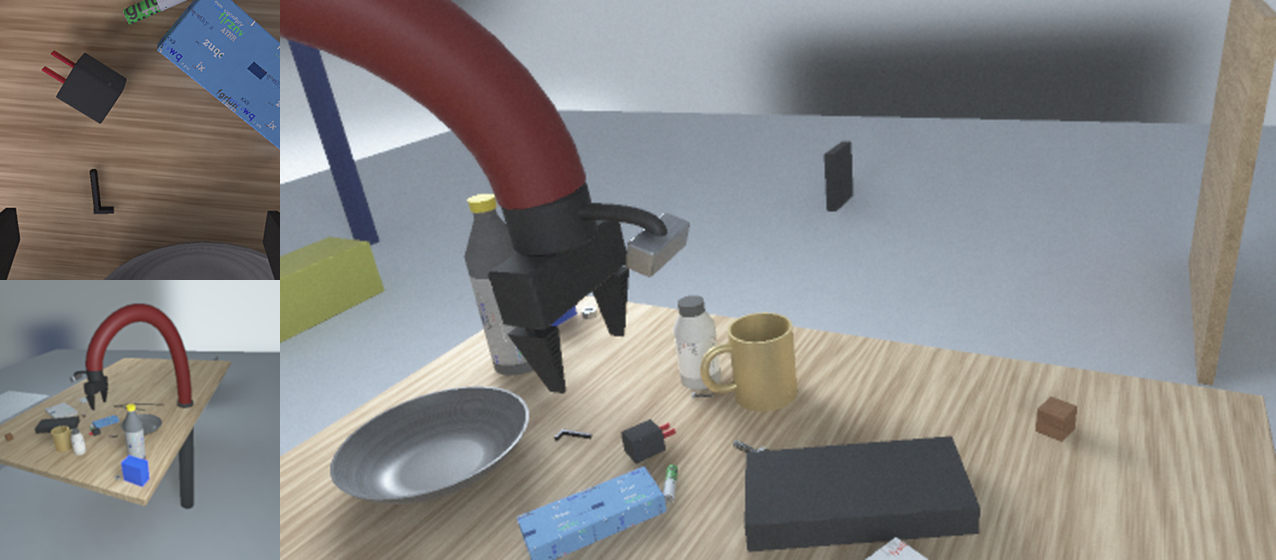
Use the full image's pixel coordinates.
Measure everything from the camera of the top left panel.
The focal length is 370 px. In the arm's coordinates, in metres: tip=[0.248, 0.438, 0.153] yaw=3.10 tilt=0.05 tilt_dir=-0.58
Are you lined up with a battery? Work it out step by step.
Battery: pixel (158, 3)
Where the gripper would land: (150, 103)
Error right in the picture ≈ 0.004 m
Error up in the picture ≈ 0.069 m
Picture right, in the arm's axes = (cos(yaw), sin(yaw)) = (cos(3.10), sin(3.10)) = (-0.999, 0.042)
Picture up, in the arm's axes = (-sin(yaw), cos(yaw)) = (-0.042, -0.999)
Move = error right * picture right + error up * picture up = 0.004 * (-0.999, 0.042) + 0.069 * (-0.042, -0.999) = (-0.007, -0.069) m
Target = tip + move = (0.248, 0.438) + (-0.007, -0.069) = (0.241, 0.369) m
Length of the move = sqrt((-0.007)^2 + (-0.069)^2) = 0.069 m
Lined up (within 0.02 m)? 0.069 >= 0.02, so no
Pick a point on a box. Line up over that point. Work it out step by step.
Box: pixel (253, 74)
Where the gripper would land: (150, 103)
Error right in the picture ≈ 0.063 m
Error up in the picture ≈ 0.028 m
Picture right, in the arm's axes = (cos(yaw), sin(yaw)) = (cos(3.10), sin(3.10)) = (-0.999, 0.042)
Picture up, in the arm's axes = (-sin(yaw), cos(yaw)) = (-0.042, -0.999)
Move = error right * picture right + error up * picture up = 0.063 * (-0.999, 0.042) + 0.028 * (-0.042, -0.999) = (-0.064, -0.025) m
Target = tip + move = (0.248, 0.438) + (-0.064, -0.025) = (0.184, 0.413) m
Length of the move = sqrt((-0.064)^2 + (-0.025)^2) = 0.069 m
Lined up already (within 0.02 m)? 0.069 >= 0.02, so no
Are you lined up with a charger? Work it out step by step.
Charger: pixel (89, 86)
Where the gripper would land: (150, 103)
Error right in the picture ≈ -0.038 m
Error up in the picture ≈ 0.020 m
Picture right, in the arm's axes = (cos(yaw), sin(yaw)) = (cos(3.10), sin(3.10)) = (-0.999, 0.042)
Picture up, in the arm's axes = (-sin(yaw), cos(yaw)) = (-0.042, -0.999)
Move = error right * picture right + error up * picture up = -0.038 * (-0.999, 0.042) + 0.020 * (-0.042, -0.999) = (0.037, -0.022) m
Target = tip + move = (0.248, 0.438) + (0.037, -0.022) = (0.285, 0.416) m
Length of the move = sqrt(0.037^2 + (-0.022)^2) = 0.043 m
Lined up (within 0.02 m)? 0.043 >= 0.02, so no
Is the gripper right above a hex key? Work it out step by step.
Hex key: pixel (96, 195)
Where the gripper would land: (150, 103)
Error right in the picture ≈ -0.040 m
Error up in the picture ≈ -0.074 m
Picture right, in the arm's axes = (cos(yaw), sin(yaw)) = (cos(3.10), sin(3.10)) = (-0.999, 0.042)
Picture up, in the arm's axes = (-sin(yaw), cos(yaw)) = (-0.042, -0.999)
Move = error right * picture right + error up * picture up = -0.040 * (-0.999, 0.042) + (-0.074) * (-0.042, -0.999) = (0.043, 0.072) m
Target = tip + move = (0.248, 0.438) + (0.043, 0.072) = (0.291, 0.510) m
Length of the move = sqrt(0.043^2 + 0.072^2) = 0.084 m
Lined up (within 0.02 m)? 0.084 >= 0.02, so no
